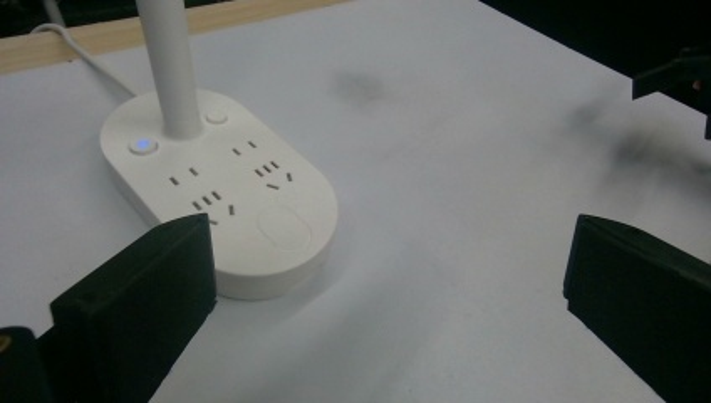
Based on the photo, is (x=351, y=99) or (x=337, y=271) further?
(x=351, y=99)

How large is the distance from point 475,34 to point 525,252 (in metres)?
0.385

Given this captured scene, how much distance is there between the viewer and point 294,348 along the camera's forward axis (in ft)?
0.645

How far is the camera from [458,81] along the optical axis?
0.429m

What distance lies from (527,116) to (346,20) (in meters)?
0.256

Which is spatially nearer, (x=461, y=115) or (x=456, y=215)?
(x=456, y=215)

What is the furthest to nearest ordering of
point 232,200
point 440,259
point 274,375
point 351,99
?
point 351,99 → point 440,259 → point 232,200 → point 274,375

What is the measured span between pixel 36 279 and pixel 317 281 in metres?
0.152

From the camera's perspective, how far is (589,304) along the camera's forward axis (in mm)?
81

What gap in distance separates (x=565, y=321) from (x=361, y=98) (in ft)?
0.848

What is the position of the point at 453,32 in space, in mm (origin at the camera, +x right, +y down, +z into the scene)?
(143, -241, 518)

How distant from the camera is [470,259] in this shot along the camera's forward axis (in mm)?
261

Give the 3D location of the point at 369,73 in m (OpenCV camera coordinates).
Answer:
(0.018, -0.141, 0.399)

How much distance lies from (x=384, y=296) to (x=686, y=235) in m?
0.302

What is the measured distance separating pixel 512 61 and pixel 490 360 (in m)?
0.425

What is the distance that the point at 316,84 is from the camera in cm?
36.4

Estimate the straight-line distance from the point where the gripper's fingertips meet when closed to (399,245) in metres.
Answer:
0.147

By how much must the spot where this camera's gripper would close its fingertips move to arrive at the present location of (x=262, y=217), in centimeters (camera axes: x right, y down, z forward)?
(-6.4, 0.3, 10.0)

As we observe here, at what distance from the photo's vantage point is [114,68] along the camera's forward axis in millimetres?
318

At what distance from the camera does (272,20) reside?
1.412 ft

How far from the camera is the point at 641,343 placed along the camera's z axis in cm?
7.0

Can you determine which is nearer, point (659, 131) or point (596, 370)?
point (596, 370)

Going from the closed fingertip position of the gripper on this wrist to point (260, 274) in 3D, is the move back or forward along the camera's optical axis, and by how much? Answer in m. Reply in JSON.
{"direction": "forward", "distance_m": 0.077}

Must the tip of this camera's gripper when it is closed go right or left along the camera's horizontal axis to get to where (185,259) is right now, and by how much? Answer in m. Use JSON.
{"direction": "left", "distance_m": 0.045}

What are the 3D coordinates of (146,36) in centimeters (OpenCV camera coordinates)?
(-10.9, -8.7, 18.9)

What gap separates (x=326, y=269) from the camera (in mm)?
232

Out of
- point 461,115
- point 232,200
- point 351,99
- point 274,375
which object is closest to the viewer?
point 274,375
